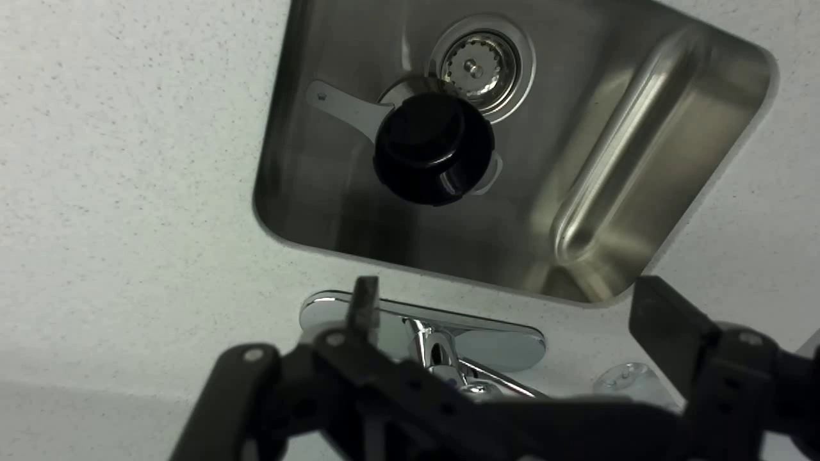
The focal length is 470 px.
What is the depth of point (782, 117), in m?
0.391
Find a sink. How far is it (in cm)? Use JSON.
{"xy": [500, 233], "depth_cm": 59.8}
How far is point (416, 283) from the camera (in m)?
0.437
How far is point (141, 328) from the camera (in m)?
0.425
